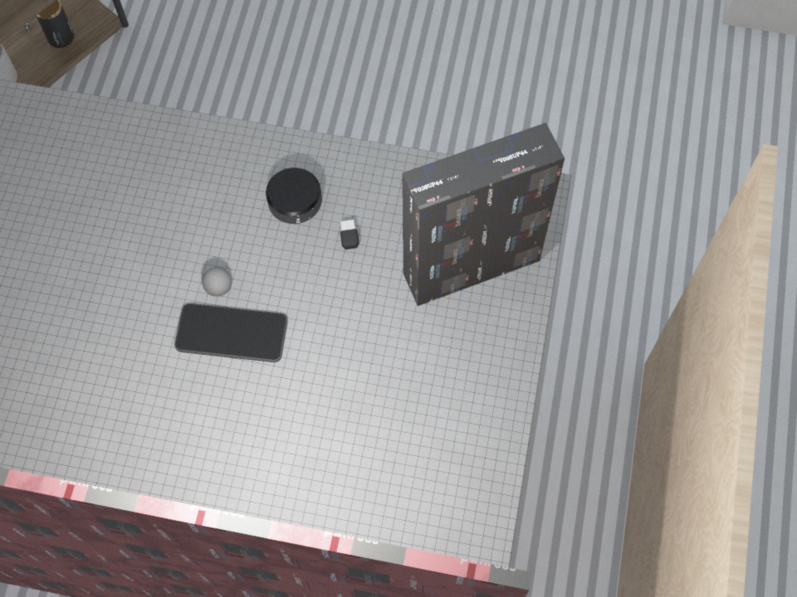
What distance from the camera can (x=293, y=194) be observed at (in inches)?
69.11

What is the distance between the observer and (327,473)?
5.298 feet

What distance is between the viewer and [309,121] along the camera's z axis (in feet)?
8.961

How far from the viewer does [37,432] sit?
164.2 centimetres

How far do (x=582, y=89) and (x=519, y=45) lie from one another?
7.76 inches

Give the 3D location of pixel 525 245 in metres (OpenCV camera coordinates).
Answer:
(0.186, -0.078, 1.667)

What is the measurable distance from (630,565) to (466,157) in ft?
3.452

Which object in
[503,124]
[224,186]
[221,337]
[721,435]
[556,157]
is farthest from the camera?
[503,124]

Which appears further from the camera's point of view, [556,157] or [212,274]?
[212,274]

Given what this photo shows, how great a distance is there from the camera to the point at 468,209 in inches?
58.58

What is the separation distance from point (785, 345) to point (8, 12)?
6.143 ft

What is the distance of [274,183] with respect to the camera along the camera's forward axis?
5.785ft

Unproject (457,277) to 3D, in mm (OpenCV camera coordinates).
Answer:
(87, -31, 1676)

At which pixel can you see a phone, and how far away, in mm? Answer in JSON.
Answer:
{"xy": [231, 332], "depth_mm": 1693}

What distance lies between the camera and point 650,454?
2.174m

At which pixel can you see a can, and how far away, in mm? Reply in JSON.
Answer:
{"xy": [294, 196], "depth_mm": 1754}

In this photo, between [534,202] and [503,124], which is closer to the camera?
[534,202]

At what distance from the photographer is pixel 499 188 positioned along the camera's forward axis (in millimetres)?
1469

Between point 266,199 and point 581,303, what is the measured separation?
3.286ft
